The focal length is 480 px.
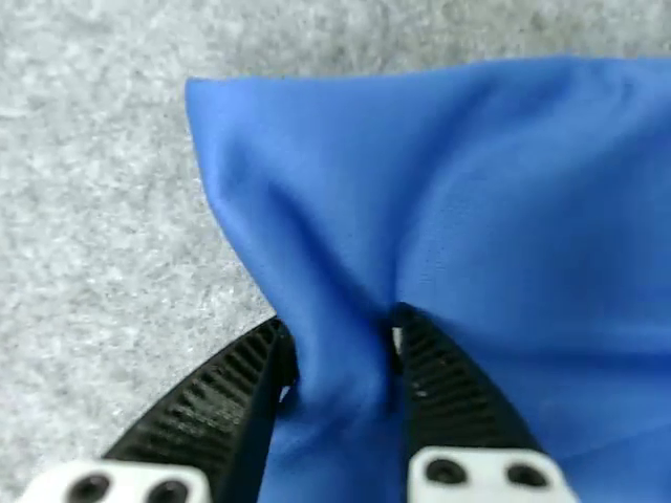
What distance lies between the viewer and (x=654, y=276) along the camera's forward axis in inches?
4.35

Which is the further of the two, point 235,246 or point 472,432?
point 235,246

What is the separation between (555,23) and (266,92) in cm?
6.2

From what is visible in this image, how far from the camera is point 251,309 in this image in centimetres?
11.8

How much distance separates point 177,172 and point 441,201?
60 millimetres

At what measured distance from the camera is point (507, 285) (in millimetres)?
112

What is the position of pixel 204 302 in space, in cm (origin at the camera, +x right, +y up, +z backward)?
(-2.9, -1.4, -11.8)

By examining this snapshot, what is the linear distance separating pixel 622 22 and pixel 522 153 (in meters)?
0.034

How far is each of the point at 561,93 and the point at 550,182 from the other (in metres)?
0.018

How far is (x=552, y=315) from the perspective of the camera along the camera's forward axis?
114 millimetres

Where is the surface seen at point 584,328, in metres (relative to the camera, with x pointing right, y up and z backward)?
(0.062, -0.019, -0.115)

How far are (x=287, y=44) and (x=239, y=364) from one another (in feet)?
0.226

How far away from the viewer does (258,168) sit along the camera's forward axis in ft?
0.331

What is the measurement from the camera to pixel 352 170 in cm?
10.2

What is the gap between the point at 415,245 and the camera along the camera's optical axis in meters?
0.110

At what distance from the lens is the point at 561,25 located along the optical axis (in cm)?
10.0

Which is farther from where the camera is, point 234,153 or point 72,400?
point 72,400

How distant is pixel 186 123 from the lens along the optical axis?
0.344ft

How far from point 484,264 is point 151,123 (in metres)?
0.081

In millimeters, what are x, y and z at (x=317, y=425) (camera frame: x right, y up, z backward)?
(-2, -44, -118)

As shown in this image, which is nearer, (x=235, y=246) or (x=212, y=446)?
(x=212, y=446)
